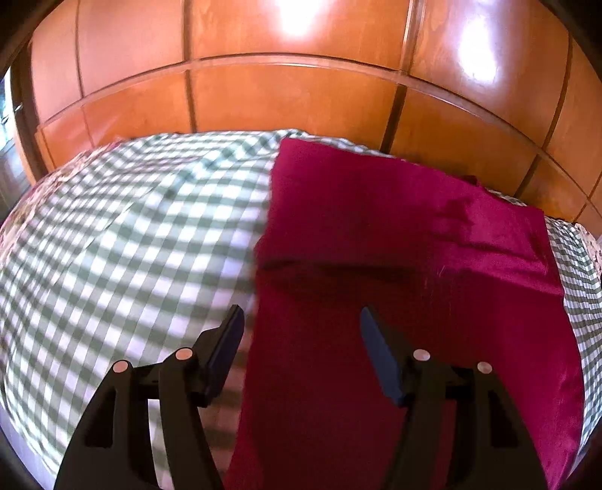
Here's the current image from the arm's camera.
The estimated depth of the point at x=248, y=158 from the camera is 28.3 centimetres.
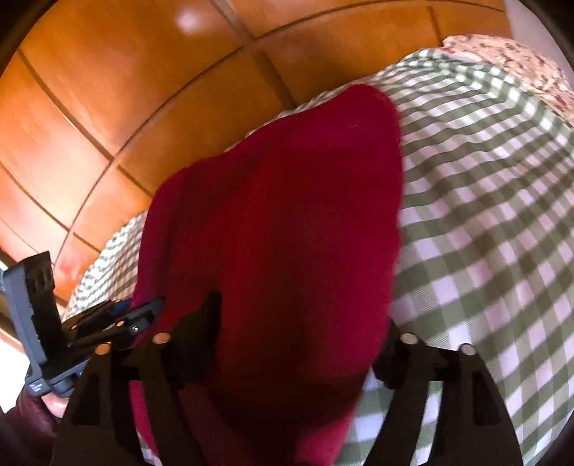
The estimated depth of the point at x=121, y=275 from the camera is 32.6 centimetres.
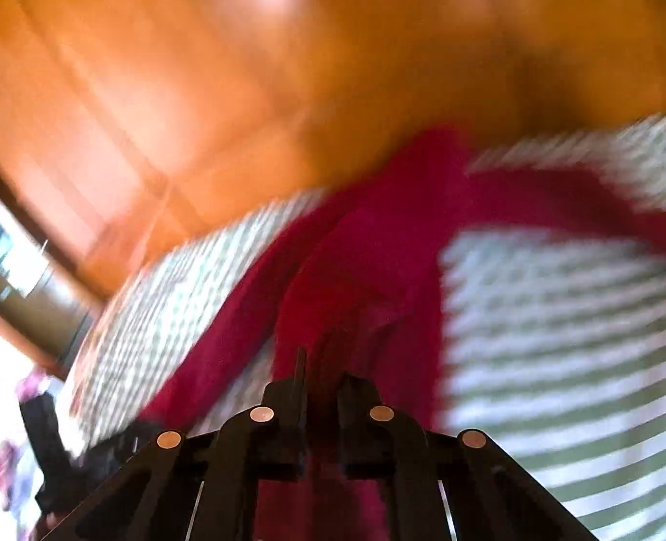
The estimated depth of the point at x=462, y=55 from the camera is 35.5 centimetres.
